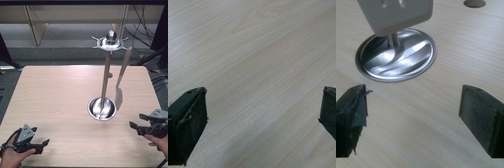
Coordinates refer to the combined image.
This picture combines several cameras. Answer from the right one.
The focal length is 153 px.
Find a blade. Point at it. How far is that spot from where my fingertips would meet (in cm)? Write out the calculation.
Where the fingertips would meet: pixel (411, 92), depth ≈ 11.2 cm
Blade: pixel (395, 13), depth ≈ 12.6 cm
Forward = object depth - fingertip depth = 12.6 - 11.2 = 1.4 cm
Right of the fingertips ≈ -1.2 cm
Down from the fingertips ≈ -6.5 cm
Straight-line distance = √(forward² + right² + down²) = √(1.4² + (-1.2)² + (-6.5)²) = 6.8 cm
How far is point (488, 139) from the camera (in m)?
0.073
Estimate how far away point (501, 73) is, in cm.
22.4
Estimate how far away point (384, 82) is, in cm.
23.8
